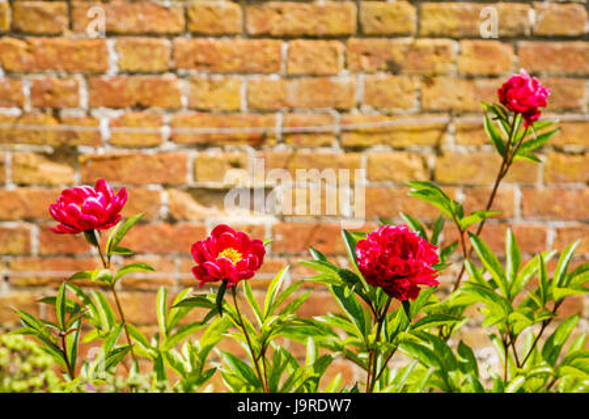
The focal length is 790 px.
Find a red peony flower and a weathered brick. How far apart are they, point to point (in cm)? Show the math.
Red peony flower: at (397, 261), depth ≈ 104.8 cm
Weathered brick: at (228, 55), depth ≈ 156.8 cm
Difference in the image plane ≈ 46.0 cm
Depth difference = 156.8 − 104.8 = 52.0 cm
Straight-line distance = √(difference in the image plane² + depth difference²) = √(46.0² + 52.0²) = 69.4 cm
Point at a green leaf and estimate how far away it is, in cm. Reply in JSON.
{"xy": [491, 263], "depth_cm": 134.8}
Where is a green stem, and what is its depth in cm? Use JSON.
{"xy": [249, 342], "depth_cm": 118.2}
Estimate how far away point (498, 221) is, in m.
1.623
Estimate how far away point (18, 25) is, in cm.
154.6
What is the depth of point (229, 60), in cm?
157.0
